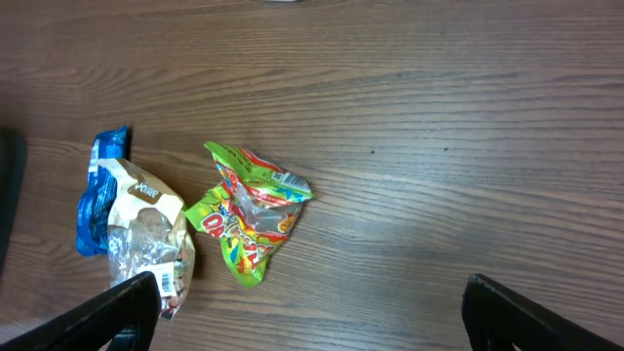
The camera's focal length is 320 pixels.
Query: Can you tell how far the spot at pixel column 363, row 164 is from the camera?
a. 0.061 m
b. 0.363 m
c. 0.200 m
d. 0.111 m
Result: b. 0.363 m
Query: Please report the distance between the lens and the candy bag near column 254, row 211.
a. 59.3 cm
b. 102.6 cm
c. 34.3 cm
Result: c. 34.3 cm
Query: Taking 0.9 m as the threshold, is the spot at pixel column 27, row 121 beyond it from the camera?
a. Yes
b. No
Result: b. No
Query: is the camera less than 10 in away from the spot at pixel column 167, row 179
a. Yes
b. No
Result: b. No
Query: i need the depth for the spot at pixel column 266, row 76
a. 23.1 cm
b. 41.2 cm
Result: b. 41.2 cm
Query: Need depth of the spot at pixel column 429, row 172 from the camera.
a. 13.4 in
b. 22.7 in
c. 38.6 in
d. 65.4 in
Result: a. 13.4 in
